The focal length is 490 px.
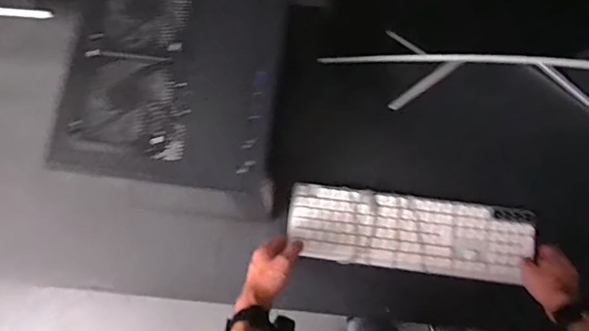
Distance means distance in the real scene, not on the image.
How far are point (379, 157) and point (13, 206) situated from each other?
2.579 ft

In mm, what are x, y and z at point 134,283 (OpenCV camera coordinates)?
(-290, 214, 874)

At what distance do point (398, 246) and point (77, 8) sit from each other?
0.685 meters

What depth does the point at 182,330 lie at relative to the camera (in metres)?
1.542

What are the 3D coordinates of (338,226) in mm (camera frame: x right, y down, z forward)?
(80, 111, 883)

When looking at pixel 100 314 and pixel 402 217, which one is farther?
pixel 100 314

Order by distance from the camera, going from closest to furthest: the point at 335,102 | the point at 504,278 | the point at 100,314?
the point at 504,278 → the point at 335,102 → the point at 100,314

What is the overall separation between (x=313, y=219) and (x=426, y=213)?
20.5cm

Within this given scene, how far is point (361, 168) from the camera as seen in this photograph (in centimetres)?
116.8

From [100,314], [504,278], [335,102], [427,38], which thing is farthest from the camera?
[100,314]

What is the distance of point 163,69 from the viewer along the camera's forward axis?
62.3 centimetres

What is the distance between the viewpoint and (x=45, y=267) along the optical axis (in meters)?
0.919

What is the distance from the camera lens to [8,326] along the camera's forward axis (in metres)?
1.655

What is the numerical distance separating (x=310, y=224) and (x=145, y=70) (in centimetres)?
41.4

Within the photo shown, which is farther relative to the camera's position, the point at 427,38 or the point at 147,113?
the point at 427,38

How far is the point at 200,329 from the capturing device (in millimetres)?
1524

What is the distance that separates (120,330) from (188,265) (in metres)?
0.885

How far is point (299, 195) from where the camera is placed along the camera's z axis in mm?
890

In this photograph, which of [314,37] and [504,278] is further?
[314,37]

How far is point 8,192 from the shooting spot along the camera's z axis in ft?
3.085

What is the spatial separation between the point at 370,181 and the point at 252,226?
15.78 inches

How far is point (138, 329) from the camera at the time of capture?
1581mm

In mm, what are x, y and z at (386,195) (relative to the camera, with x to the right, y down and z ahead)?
(168, 55, 896)
